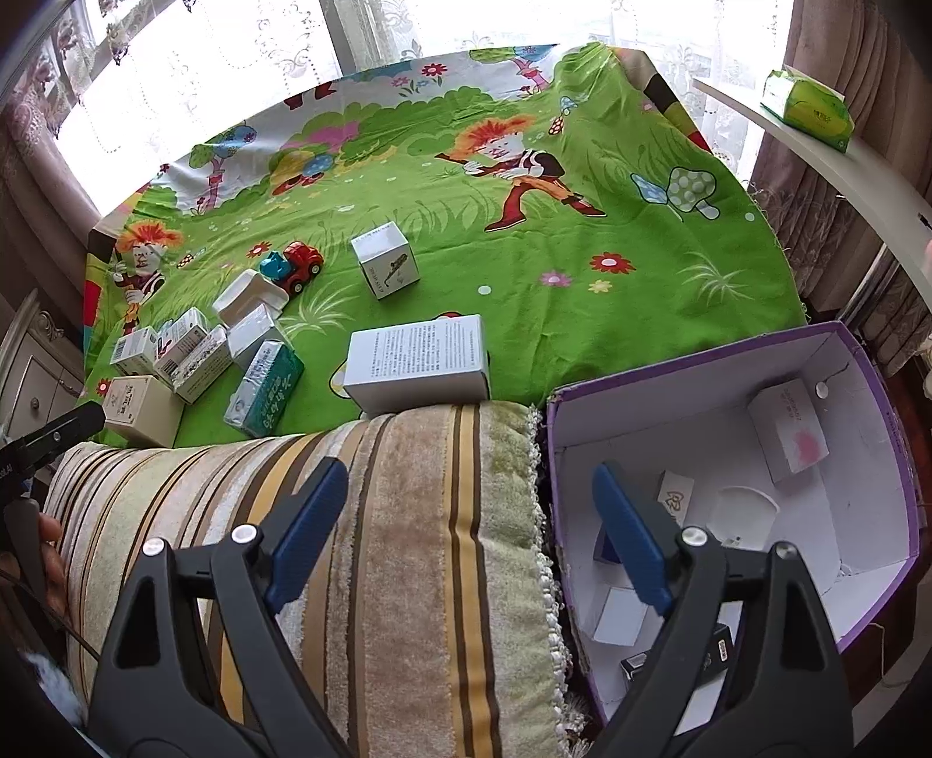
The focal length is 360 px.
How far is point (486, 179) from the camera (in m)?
0.375
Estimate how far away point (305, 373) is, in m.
0.257
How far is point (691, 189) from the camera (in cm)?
27.6
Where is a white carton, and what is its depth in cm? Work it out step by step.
Pixel: (417, 362)
Endpoints: (343, 376), (487, 356)
Apparent size = √((487 − 343)² + (376 − 356)²) = 145 px
True size ≈ 8.6 cm
Depth = focal length × true size ÷ apparent size = 360 × 8.6 ÷ 145 = 21.4 cm
